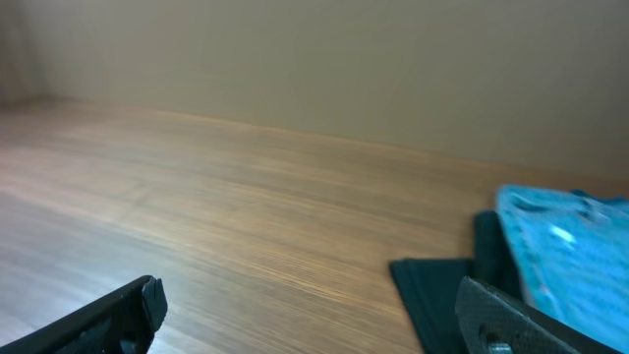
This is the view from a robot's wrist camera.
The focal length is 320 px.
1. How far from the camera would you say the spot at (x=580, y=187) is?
48.9 cm
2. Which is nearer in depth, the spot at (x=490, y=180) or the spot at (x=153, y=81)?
the spot at (x=490, y=180)
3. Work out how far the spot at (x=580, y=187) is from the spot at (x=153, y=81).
85.8 cm
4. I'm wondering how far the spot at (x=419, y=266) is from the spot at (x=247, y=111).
49.8 cm
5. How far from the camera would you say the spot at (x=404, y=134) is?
59.4 cm
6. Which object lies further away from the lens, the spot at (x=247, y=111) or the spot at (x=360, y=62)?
the spot at (x=247, y=111)
